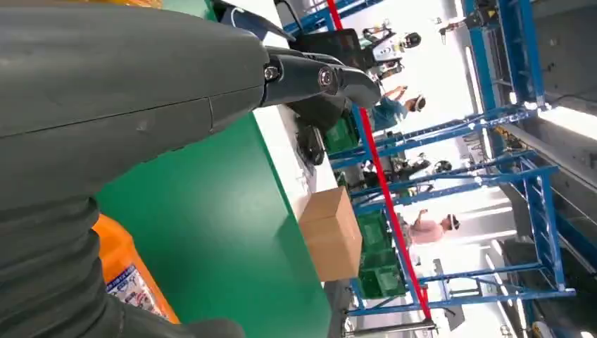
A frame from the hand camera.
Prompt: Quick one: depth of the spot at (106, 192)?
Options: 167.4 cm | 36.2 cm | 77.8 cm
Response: 36.2 cm

